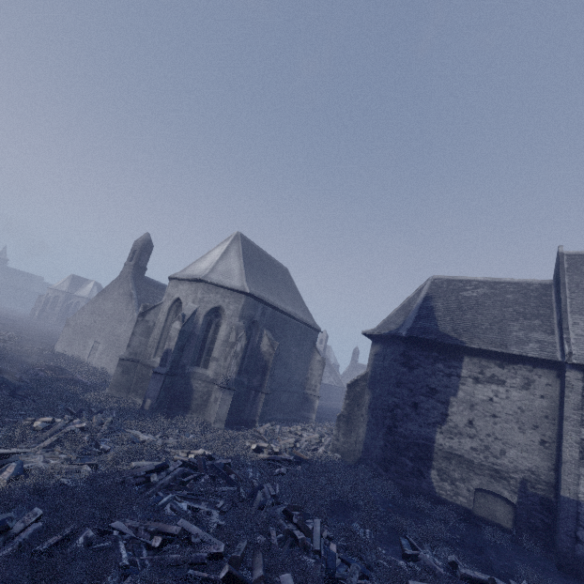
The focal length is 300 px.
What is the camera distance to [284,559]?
6.28 m

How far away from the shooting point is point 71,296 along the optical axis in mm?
69879

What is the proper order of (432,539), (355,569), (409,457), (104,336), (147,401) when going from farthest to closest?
(104,336), (147,401), (409,457), (432,539), (355,569)

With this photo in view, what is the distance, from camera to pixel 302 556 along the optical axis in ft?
21.6

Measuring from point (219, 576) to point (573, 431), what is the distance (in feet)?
41.5

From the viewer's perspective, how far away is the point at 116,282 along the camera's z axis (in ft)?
94.2

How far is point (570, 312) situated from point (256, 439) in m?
15.7

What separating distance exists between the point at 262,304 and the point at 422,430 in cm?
1113

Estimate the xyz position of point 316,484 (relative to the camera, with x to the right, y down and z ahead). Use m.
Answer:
(0.95, 7.41, 11.41)

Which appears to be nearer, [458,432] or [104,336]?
[458,432]

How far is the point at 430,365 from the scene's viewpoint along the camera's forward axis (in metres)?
14.4

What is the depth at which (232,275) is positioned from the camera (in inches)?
727

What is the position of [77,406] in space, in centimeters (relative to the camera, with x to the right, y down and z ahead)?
(-875, 468, 1221)

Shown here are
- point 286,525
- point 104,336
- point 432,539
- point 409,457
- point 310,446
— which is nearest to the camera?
point 286,525

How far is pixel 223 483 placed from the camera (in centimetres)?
953

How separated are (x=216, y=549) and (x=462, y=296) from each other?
1605 cm

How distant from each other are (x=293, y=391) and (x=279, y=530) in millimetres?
15493

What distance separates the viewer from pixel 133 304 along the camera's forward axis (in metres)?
25.7

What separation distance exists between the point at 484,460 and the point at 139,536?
1279 centimetres

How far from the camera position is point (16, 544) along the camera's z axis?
4.80m

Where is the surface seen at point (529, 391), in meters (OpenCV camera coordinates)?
(9.71, 4.09, 12.24)

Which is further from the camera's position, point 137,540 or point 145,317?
point 145,317

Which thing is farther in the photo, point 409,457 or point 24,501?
point 409,457
